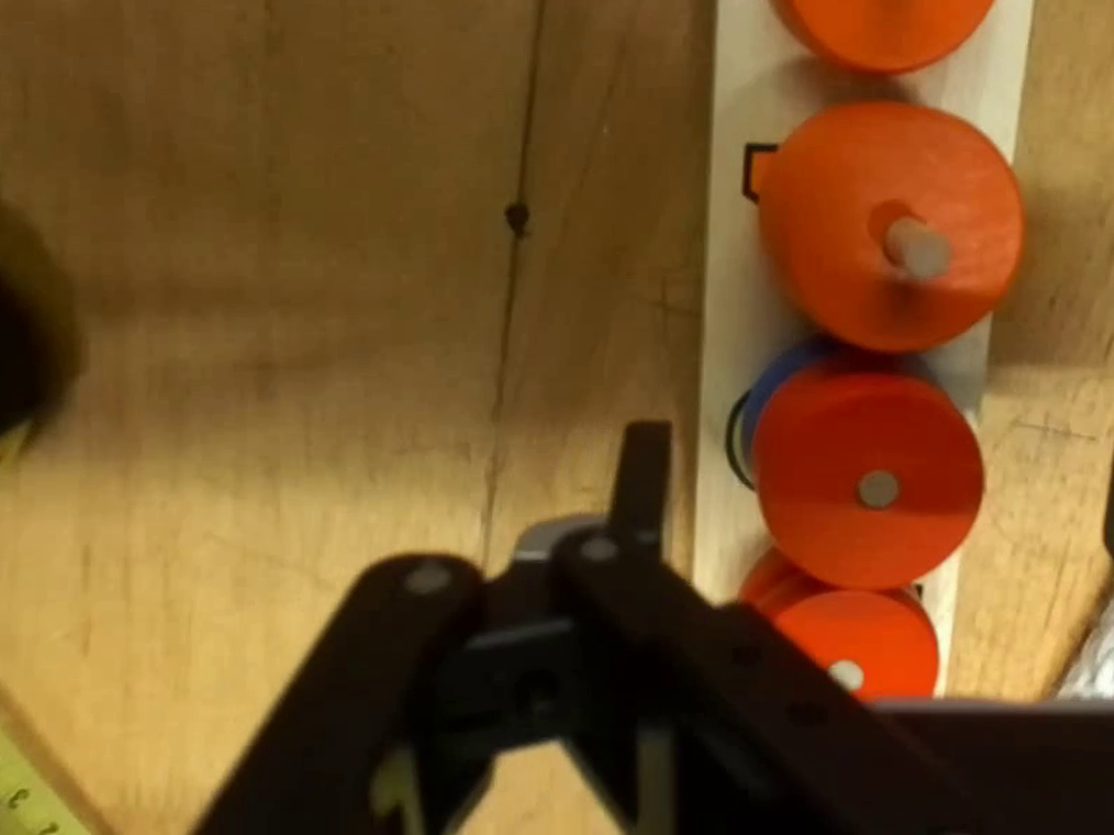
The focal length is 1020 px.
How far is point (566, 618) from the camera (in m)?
0.114
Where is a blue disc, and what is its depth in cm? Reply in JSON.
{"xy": [770, 384], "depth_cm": 18.0}
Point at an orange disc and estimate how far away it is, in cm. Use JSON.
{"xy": [858, 438], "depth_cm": 15.9}
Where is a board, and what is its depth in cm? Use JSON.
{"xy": [732, 321], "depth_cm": 18.7}
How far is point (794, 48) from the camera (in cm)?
17.4
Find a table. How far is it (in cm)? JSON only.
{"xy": [272, 112], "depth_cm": 17.7}
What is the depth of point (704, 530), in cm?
19.9
